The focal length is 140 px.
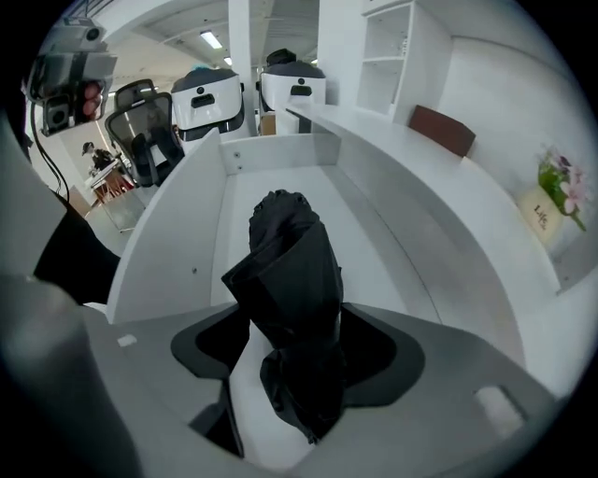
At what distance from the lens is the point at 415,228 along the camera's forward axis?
17.0 cm

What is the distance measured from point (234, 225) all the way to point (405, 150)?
26.2 centimetres

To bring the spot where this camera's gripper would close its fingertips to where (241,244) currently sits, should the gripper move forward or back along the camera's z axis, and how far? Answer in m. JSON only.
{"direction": "forward", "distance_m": 0.093}

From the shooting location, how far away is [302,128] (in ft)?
0.95

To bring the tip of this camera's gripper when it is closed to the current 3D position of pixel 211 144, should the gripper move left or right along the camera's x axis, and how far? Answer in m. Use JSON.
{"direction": "left", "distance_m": 0.150}

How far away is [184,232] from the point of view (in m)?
0.12

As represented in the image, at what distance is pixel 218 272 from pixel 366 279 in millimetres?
198

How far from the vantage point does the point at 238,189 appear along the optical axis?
275 millimetres

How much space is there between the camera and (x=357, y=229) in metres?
0.22

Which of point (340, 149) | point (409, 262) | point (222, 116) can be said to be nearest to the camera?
point (409, 262)

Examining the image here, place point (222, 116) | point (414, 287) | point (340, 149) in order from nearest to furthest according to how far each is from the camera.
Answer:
point (414, 287) < point (340, 149) < point (222, 116)

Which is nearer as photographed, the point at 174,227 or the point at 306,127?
the point at 174,227

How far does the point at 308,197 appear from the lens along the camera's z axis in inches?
10.42

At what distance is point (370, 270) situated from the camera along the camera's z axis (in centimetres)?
18.0

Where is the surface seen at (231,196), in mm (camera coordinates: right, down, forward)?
(-131, -80, 263)

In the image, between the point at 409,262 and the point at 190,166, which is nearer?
the point at 190,166

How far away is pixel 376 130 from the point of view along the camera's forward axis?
0.18 meters

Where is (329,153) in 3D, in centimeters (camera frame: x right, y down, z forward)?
(8.2, -20.9, 32.1)

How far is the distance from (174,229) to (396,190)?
0.29m

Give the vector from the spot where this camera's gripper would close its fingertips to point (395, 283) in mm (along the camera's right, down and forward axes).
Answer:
(144, 12, 61)

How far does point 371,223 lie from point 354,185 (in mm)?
115

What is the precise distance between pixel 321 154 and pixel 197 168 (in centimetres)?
27.8

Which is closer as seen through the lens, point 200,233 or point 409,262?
point 200,233

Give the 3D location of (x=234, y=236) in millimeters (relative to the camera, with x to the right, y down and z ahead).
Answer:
(-95, 0, 207)

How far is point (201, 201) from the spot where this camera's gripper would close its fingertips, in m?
0.17

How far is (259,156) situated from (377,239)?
0.979ft

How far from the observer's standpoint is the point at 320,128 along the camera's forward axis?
283 millimetres
